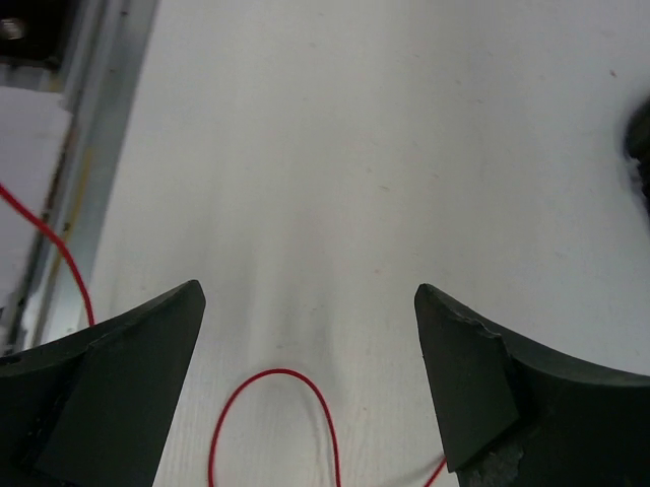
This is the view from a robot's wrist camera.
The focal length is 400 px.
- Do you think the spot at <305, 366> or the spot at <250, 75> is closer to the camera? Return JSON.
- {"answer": "spot at <305, 366>"}
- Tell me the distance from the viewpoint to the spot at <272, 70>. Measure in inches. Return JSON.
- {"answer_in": 13.0}
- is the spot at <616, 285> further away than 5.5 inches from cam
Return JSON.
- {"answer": true}
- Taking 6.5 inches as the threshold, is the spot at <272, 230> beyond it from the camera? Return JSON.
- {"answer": true}
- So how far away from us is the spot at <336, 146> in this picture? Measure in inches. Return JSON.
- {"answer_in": 12.6}
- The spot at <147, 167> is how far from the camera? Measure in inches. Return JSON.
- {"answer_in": 11.7}
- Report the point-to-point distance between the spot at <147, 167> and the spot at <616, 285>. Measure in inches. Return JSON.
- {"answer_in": 15.0}
